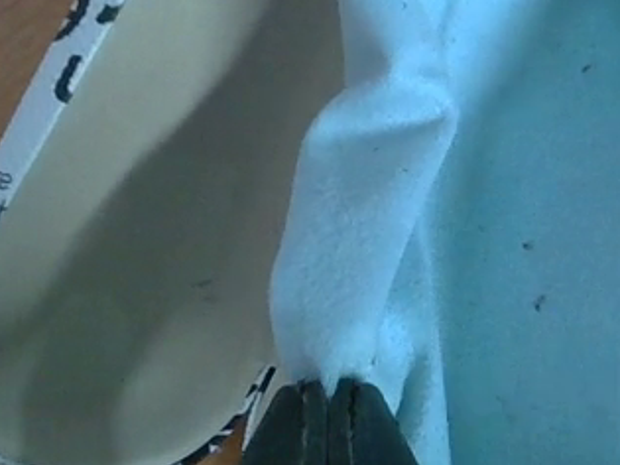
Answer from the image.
### what depth is the spot at (215, 266) at
Answer in centimetres.
14.3 centimetres

### how far away is the spot at (237, 410) from the spot at (215, 266)
Answer in centimetres.
2.6 centimetres

### Depth of the spot at (294, 107) from the viewer in centimetres?
14.3 centimetres

### How much more remote from the camera is the spot at (237, 410) than the spot at (325, 387) in centimetres?
4.5 centimetres

### Please report the distance between the lens and the spot at (597, 432). Answer in centimetres.
11.4 centimetres

### what is distance between the spot at (164, 233) and the spot at (597, 432)
Answer in centimetres.
7.6 centimetres

